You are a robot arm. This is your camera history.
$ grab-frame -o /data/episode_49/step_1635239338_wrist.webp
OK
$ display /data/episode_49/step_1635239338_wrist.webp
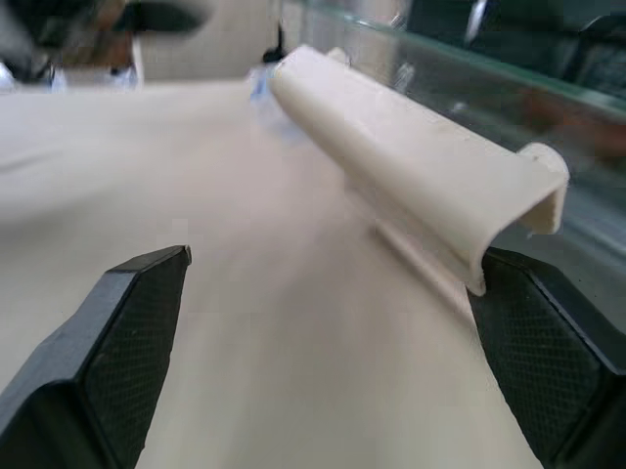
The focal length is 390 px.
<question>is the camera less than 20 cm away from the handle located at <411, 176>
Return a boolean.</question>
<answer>true</answer>
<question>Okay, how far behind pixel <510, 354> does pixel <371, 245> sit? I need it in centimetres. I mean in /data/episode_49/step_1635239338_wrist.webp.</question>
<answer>about 22.8 cm</answer>
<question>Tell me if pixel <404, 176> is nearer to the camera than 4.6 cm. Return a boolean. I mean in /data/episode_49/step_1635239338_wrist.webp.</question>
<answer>false</answer>
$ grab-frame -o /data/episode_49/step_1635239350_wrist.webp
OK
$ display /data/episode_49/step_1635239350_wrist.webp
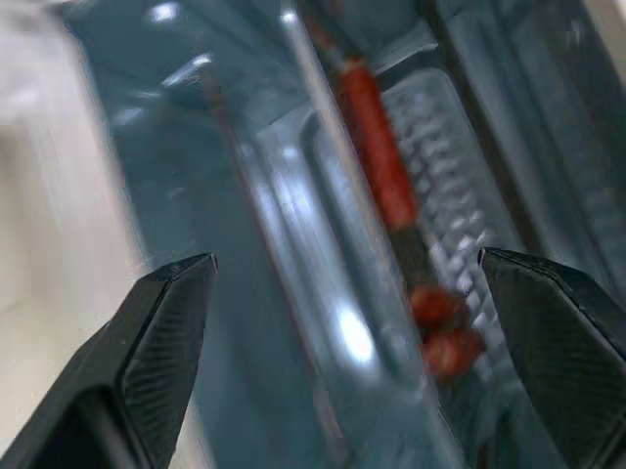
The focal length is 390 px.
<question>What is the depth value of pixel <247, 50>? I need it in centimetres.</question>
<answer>about 20.9 cm</answer>
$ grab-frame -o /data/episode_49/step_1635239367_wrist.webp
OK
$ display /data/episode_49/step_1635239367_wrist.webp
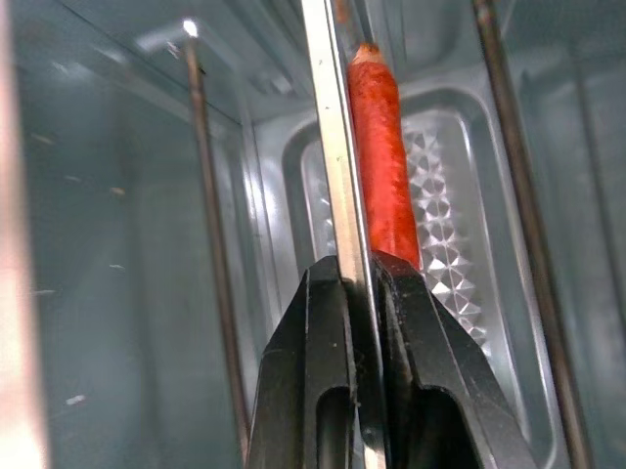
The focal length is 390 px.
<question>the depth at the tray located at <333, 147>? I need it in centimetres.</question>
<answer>about 7.9 cm</answer>
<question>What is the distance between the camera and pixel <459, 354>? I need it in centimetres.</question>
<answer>about 6.2 cm</answer>
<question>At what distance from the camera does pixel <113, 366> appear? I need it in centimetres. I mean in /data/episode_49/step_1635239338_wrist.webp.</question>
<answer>about 6.1 cm</answer>
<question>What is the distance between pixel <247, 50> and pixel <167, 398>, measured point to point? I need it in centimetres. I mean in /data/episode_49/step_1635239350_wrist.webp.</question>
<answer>about 19.1 cm</answer>
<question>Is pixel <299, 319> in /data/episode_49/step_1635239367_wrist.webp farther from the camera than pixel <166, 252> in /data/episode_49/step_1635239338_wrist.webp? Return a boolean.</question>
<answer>false</answer>
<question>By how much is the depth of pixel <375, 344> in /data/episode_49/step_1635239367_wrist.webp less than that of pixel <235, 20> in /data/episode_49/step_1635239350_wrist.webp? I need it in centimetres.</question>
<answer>11.2 cm</answer>
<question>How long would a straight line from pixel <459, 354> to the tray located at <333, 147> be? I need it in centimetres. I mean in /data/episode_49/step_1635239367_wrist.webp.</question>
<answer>about 4.5 cm</answer>
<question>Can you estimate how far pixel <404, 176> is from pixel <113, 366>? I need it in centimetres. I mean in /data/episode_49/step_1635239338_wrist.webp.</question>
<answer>about 7.1 cm</answer>
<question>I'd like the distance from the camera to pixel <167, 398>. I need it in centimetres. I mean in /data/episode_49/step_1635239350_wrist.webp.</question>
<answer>about 6.8 cm</answer>
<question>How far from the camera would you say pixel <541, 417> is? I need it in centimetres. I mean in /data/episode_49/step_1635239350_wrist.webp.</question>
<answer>about 7.3 cm</answer>
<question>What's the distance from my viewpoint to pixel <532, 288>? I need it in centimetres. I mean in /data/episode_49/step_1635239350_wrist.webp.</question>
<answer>about 7.8 cm</answer>
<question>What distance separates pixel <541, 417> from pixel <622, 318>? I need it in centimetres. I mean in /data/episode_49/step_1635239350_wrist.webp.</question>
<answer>about 2.5 cm</answer>
